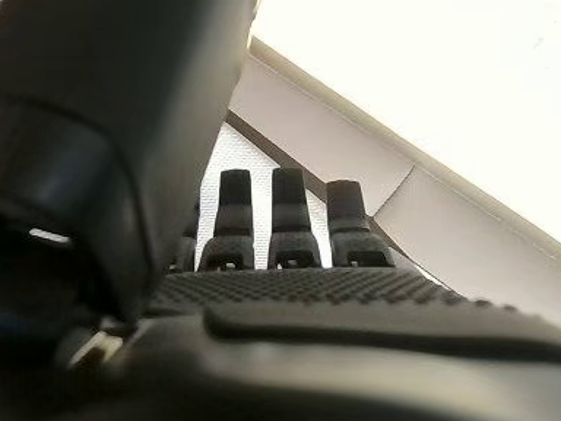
nearer to lens (the point at (497, 170) / the point at (522, 246)): the point at (522, 246)
direct distance the point at (428, 258)–the point at (330, 62): 33.7 centimeters
Euclidean distance the point at (497, 170) to the point at (427, 103): 15.1 centimeters
range to the point at (384, 47): 66.2 centimeters
camera range to the point at (504, 179): 72.8 centimeters
